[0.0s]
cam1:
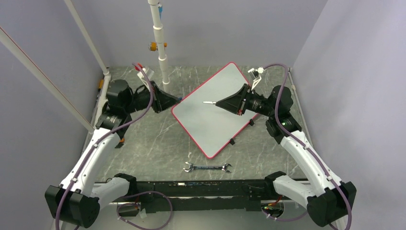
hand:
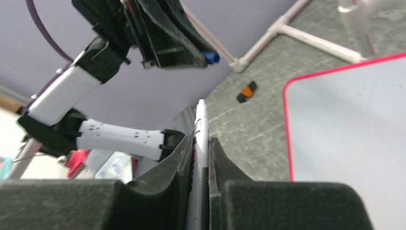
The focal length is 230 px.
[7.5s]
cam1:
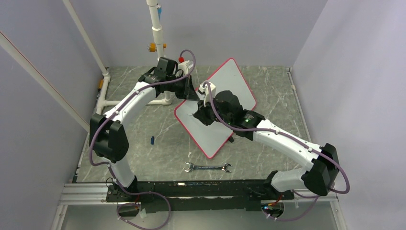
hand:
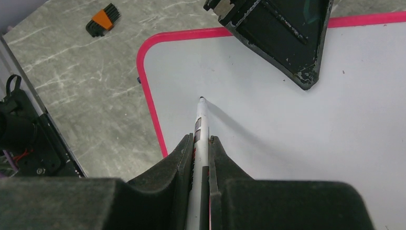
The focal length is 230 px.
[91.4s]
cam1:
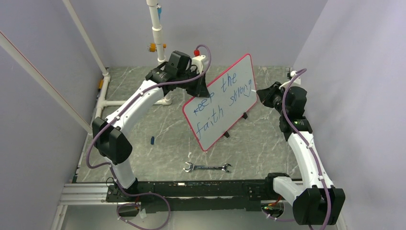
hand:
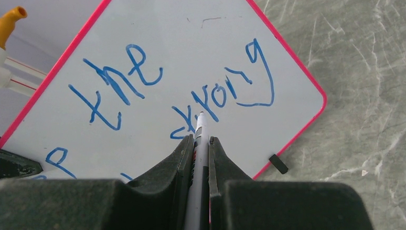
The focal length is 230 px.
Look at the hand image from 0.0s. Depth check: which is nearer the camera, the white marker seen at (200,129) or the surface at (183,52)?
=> The white marker seen at (200,129), it seems.
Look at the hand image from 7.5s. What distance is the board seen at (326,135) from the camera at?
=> That's 187 millimeters.
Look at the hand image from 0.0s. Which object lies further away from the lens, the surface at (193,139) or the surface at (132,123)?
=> Farther: the surface at (132,123)
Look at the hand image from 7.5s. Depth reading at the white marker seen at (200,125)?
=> I'd estimate 153 millimeters.
